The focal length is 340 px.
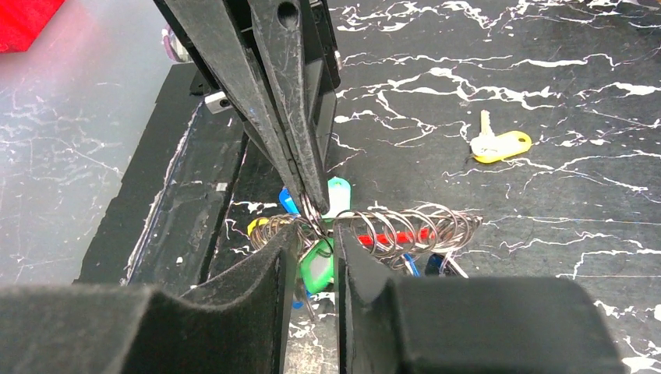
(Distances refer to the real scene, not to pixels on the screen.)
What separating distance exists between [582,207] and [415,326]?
0.909 ft

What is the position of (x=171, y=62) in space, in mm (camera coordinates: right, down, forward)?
(-201, -161, 422)

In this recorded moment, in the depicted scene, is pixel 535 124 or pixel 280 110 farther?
pixel 535 124

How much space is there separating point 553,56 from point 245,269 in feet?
1.178

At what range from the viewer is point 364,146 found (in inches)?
12.10

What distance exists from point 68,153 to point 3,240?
10.6 cm

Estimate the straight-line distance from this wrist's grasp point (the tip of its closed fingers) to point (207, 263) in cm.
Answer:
16.8

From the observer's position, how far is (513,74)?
1.040 ft

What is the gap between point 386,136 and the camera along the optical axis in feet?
1.010

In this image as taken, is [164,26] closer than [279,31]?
No

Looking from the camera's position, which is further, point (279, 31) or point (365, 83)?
point (365, 83)

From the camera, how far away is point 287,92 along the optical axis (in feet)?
0.436

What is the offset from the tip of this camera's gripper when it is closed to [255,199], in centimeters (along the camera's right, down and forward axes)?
(-6.0, -0.9, 15.2)

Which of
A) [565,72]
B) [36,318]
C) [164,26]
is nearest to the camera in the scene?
[36,318]

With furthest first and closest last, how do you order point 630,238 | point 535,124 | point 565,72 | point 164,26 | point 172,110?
point 164,26 > point 172,110 > point 565,72 > point 535,124 > point 630,238

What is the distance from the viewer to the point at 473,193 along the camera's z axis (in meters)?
0.267

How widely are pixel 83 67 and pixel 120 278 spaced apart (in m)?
0.339

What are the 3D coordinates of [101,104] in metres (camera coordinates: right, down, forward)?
(-0.280, -0.105, 0.408)

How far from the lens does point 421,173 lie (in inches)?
11.17

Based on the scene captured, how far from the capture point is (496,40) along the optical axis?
13.46 inches

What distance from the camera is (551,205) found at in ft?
0.823

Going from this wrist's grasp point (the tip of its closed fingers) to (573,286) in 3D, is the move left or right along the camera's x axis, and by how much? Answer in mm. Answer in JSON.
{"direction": "right", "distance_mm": 32}

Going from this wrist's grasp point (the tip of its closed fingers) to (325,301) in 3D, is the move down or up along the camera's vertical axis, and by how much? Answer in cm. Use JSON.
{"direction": "down", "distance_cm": 6.3}

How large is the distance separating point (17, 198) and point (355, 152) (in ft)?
1.193

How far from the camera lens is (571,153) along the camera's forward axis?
26.8cm

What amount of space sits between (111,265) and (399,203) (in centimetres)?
25.4

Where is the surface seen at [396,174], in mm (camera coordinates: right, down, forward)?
(55, -14, 288)
